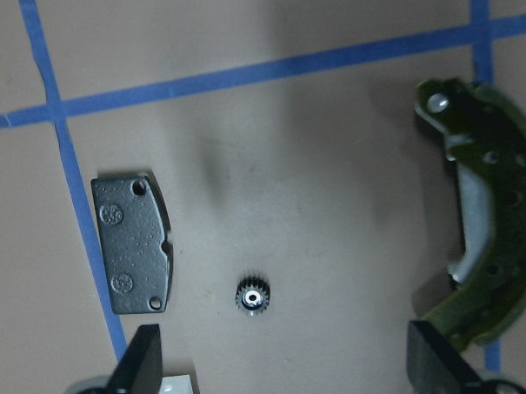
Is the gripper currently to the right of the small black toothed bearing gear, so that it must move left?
Yes
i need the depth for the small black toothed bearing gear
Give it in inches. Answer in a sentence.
The small black toothed bearing gear appears at a camera distance of 9.8 inches.
